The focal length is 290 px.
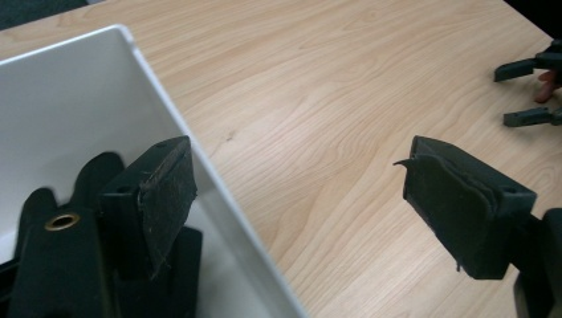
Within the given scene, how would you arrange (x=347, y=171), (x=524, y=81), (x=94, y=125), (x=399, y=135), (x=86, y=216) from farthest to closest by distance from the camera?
1. (x=524, y=81)
2. (x=399, y=135)
3. (x=347, y=171)
4. (x=94, y=125)
5. (x=86, y=216)

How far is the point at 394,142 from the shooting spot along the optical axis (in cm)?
32.6

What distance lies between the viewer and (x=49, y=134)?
0.18 meters

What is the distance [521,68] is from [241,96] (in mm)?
358

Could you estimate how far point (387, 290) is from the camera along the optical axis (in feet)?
0.84

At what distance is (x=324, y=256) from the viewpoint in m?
0.26

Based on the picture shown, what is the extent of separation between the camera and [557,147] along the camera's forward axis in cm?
36.2

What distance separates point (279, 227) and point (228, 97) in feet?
0.50

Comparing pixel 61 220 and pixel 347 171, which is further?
pixel 347 171

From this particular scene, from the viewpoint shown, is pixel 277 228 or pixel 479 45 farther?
pixel 479 45

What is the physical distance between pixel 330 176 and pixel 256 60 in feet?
0.55

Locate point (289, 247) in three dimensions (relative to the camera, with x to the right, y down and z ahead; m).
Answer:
(0.009, 0.081, 0.261)

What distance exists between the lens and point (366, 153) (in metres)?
0.32

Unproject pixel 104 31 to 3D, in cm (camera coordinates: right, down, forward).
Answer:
(-8.9, -6.5, 14.4)

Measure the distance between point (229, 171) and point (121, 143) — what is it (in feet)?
0.33

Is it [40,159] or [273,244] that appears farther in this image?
[273,244]

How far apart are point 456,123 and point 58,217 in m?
0.40

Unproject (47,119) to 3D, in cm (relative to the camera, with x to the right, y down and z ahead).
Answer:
(-13.8, -2.3, 16.9)

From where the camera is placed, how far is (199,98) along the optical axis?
0.31 meters

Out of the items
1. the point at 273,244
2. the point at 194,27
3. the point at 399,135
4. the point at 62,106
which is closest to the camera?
the point at 62,106

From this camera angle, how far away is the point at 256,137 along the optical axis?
304mm

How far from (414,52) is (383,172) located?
0.658 ft

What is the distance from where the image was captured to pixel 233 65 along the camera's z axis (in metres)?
0.34
